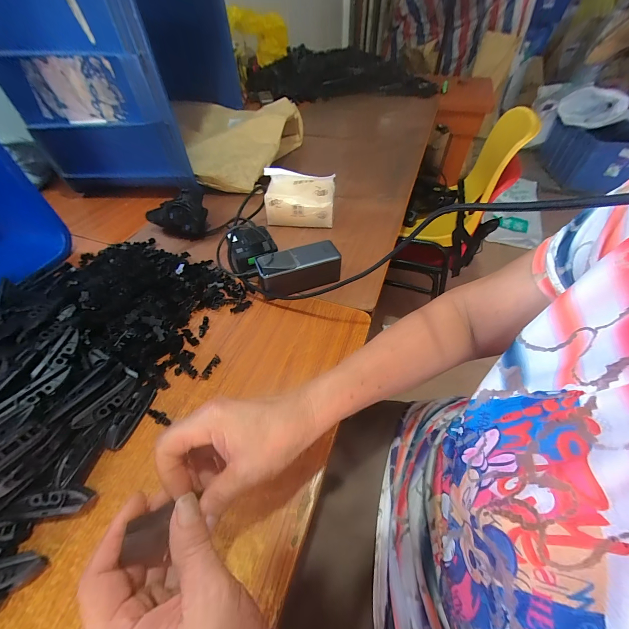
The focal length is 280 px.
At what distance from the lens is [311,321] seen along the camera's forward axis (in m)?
0.422

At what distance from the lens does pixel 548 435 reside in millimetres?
184

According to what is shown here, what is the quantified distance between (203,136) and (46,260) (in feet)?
1.898

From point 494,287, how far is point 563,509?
184 millimetres

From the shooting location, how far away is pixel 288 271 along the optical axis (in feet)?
1.378

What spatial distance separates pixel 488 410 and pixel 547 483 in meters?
0.070

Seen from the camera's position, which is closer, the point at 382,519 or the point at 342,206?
the point at 382,519

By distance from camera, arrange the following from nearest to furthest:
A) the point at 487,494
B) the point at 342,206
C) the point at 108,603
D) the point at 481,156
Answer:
the point at 108,603, the point at 487,494, the point at 342,206, the point at 481,156

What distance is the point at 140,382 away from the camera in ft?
1.147

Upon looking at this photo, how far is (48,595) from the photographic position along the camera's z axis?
0.786 feet

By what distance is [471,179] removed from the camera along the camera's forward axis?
36.41 inches

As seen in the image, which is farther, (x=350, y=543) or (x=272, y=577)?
(x=350, y=543)

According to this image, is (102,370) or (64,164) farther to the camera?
(64,164)

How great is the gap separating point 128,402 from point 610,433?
422 mm

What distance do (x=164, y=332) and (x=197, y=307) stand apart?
0.067 metres

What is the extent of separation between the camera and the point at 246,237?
0.466m

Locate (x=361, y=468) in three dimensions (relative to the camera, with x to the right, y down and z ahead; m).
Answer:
(0.065, 0.213, 0.391)

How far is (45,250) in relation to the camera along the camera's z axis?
52.7 centimetres

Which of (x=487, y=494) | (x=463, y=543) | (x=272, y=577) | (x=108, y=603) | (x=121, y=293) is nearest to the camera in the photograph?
(x=108, y=603)

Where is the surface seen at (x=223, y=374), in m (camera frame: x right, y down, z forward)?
(-0.118, 0.078, 0.367)

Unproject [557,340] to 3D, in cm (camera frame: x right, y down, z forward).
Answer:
(17.8, 1.9, 20.7)

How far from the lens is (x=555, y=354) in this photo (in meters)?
0.209

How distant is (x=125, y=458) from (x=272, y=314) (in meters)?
0.246
